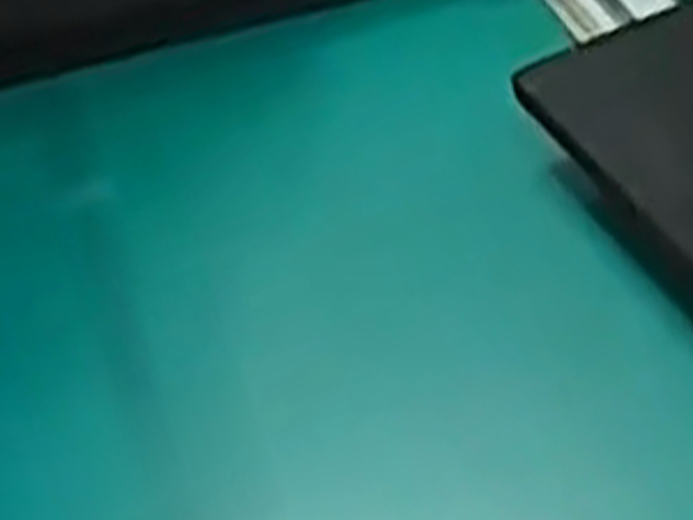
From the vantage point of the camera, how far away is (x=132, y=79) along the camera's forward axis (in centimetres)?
66.2

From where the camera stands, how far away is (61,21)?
0.63 metres

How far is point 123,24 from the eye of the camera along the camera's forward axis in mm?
647

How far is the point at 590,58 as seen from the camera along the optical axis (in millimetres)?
557

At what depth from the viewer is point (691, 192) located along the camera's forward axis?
49.2 centimetres
